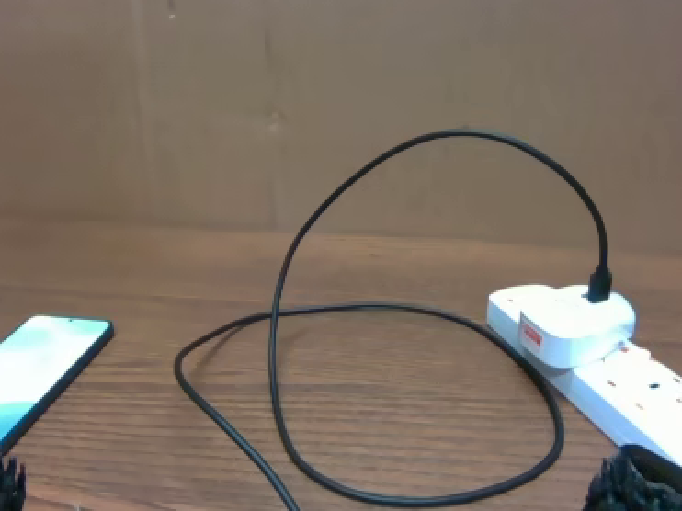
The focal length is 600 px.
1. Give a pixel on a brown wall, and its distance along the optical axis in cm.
(471,56), 55.8 cm
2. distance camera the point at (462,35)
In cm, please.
Roughly 55.2 cm from the viewpoint.
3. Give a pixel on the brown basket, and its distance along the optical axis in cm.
I can't find the brown basket in this picture.
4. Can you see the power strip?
Yes.
